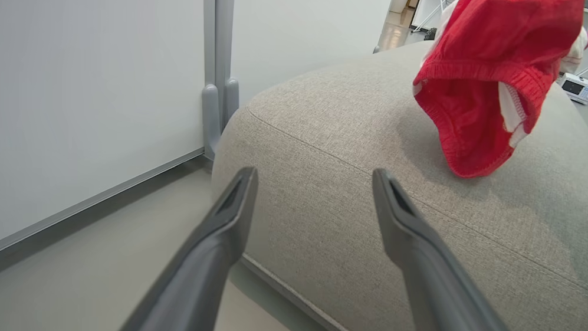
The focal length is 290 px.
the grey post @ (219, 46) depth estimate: 61.9 centimetres
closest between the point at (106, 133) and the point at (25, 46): the point at (25, 46)
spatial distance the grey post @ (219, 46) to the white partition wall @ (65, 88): 30.0 centimetres
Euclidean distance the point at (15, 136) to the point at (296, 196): 39.7 centimetres
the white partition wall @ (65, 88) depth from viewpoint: 41.8 centimetres
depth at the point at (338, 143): 32.8 centimetres
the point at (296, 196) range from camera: 33.5 centimetres
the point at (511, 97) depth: 22.1 centimetres
